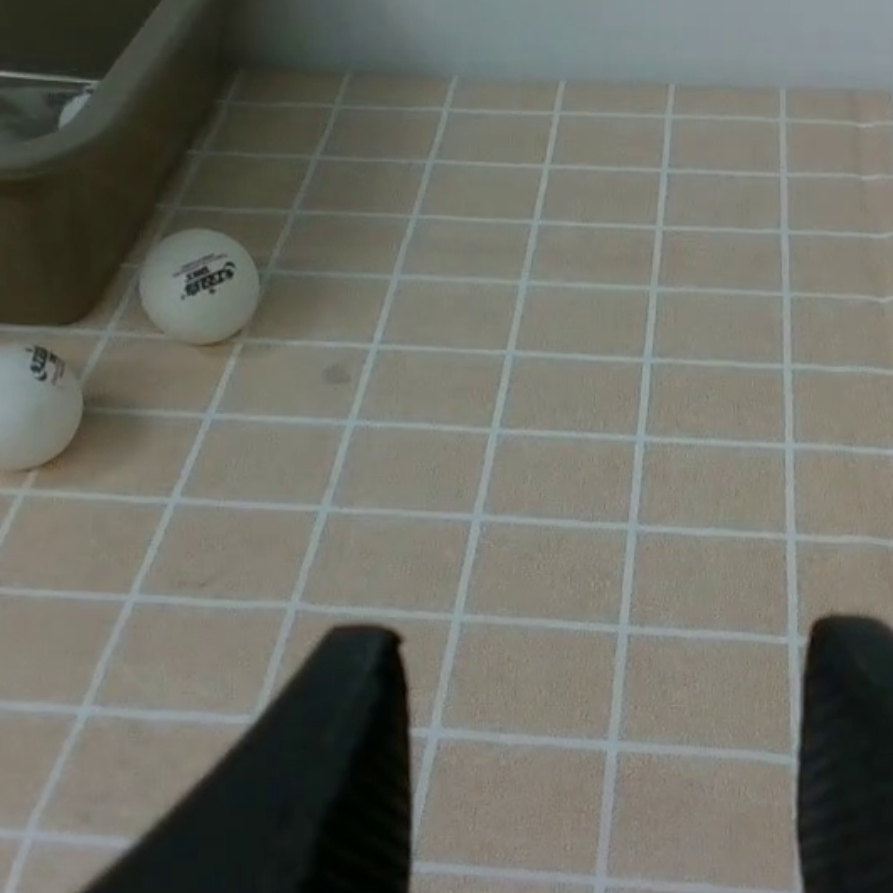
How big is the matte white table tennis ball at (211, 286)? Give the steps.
Actual span ≈ 4.0 cm
Edge pixels: (138, 286), (259, 286)
Span in pixels = 259 - 138 = 121 px
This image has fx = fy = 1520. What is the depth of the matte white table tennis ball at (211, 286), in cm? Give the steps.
Depth = focal length * actual span / span in pixels = 1520 * 4.0 / 121 = 50.2 cm
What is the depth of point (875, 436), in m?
0.492
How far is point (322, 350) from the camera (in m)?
0.532
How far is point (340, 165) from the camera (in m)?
0.622
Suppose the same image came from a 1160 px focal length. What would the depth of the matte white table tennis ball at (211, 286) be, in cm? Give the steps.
Depth = focal length * actual span / span in pixels = 1160 * 4.0 / 121 = 38.3 cm
